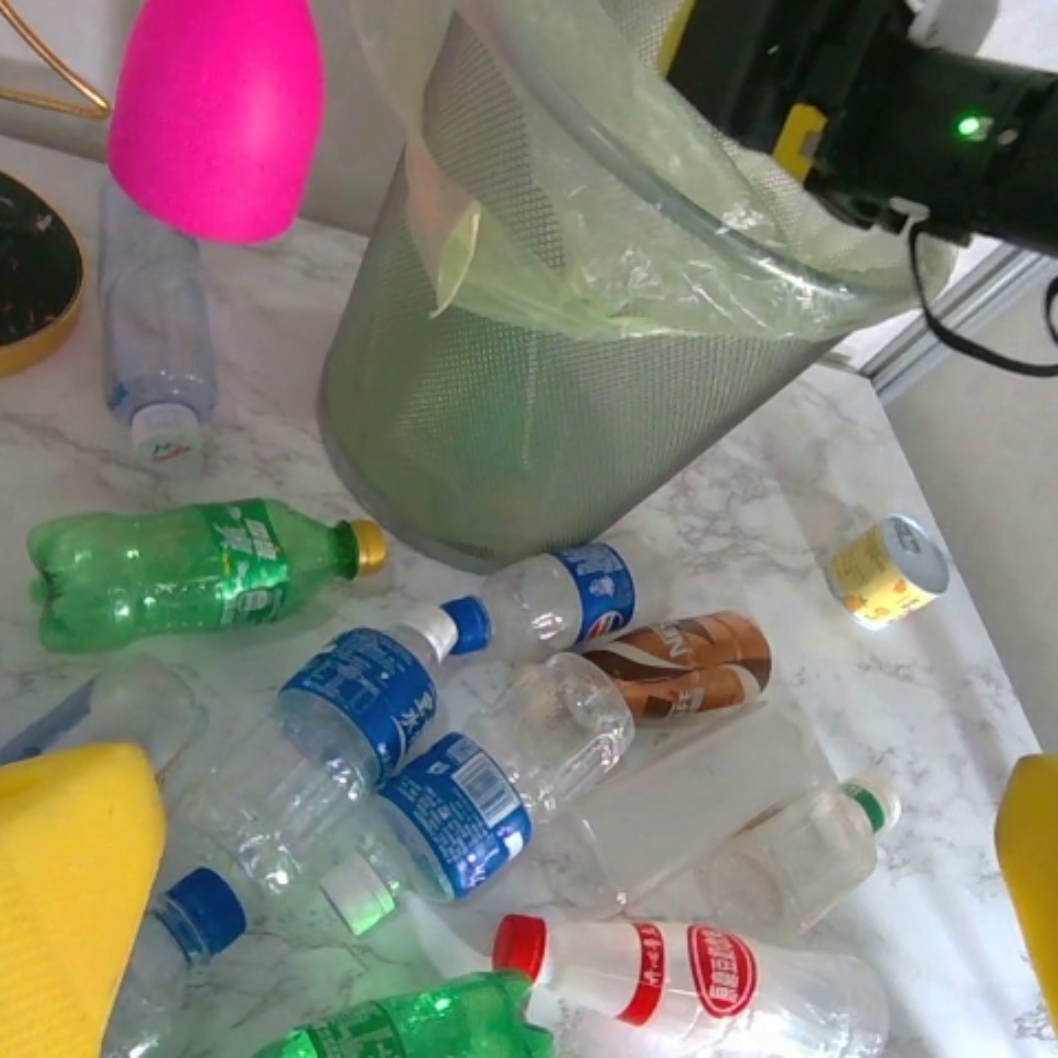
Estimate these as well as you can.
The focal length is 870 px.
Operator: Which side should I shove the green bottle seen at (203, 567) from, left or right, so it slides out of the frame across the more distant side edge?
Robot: Left.
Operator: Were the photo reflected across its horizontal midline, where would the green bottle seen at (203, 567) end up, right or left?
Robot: Left.
